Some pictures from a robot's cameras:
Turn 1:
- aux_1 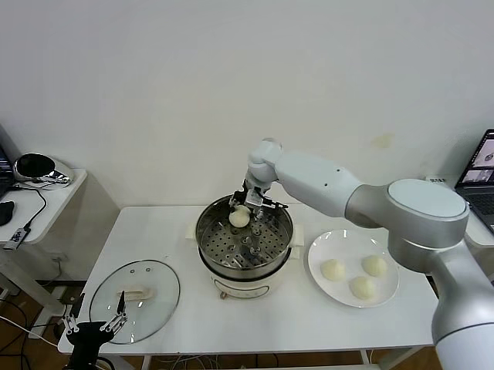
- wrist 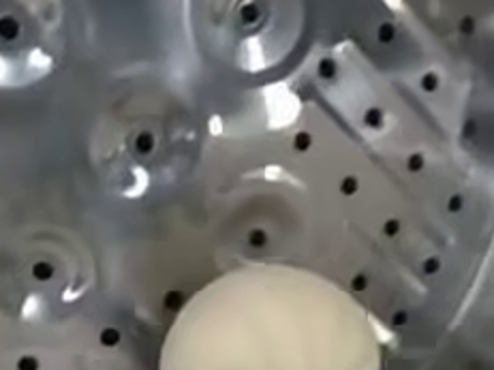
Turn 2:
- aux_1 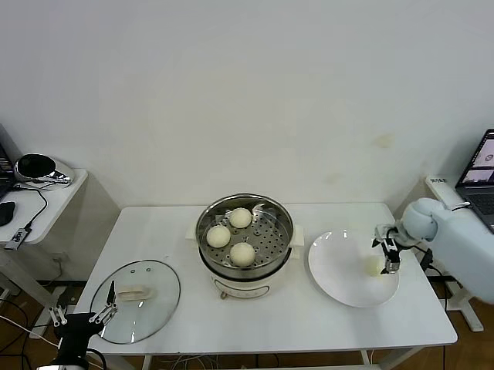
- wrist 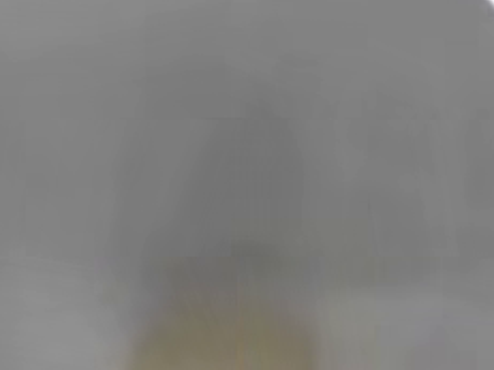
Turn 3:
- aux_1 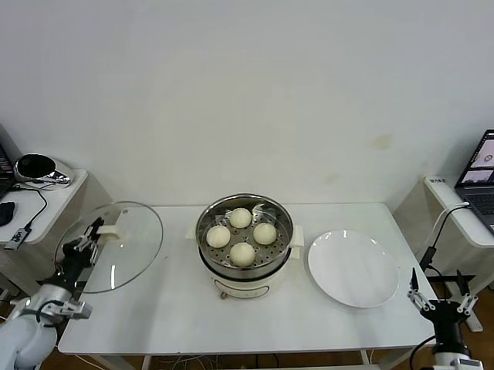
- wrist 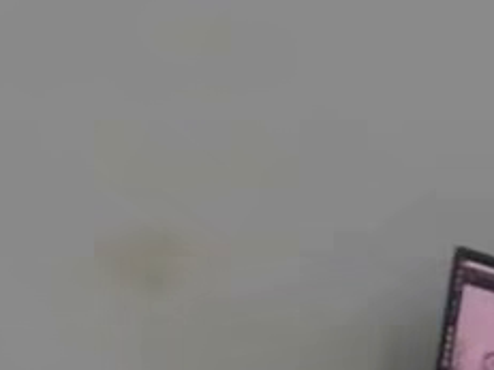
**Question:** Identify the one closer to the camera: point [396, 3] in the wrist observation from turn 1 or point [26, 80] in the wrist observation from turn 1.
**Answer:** point [26, 80] in the wrist observation from turn 1

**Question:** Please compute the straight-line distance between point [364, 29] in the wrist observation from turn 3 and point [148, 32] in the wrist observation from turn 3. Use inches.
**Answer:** 10.0

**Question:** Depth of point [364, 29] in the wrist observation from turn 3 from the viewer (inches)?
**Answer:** 33.3

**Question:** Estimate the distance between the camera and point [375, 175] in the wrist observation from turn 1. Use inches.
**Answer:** 9.9

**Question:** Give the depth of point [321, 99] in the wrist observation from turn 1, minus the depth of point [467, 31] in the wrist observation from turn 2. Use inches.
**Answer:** -2.8

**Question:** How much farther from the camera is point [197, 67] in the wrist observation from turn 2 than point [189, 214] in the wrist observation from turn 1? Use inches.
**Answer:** 2.4

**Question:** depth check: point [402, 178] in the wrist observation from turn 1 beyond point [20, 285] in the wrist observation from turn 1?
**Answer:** Yes.

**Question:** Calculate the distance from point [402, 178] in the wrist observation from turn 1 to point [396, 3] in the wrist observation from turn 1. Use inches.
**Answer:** 2.4

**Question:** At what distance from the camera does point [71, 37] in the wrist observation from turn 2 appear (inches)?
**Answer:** 10.8

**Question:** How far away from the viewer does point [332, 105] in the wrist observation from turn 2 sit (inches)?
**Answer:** 11.9

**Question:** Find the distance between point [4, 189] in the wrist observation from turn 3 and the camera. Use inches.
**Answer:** 27.6

